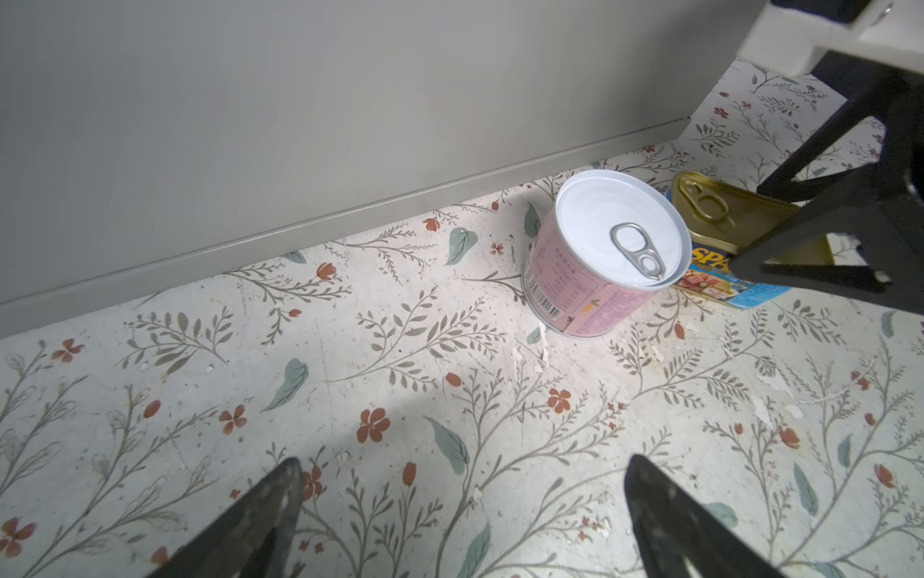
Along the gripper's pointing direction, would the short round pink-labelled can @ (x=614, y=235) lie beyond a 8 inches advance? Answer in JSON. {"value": false}
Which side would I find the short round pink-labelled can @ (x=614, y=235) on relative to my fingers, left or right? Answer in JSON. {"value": "right"}
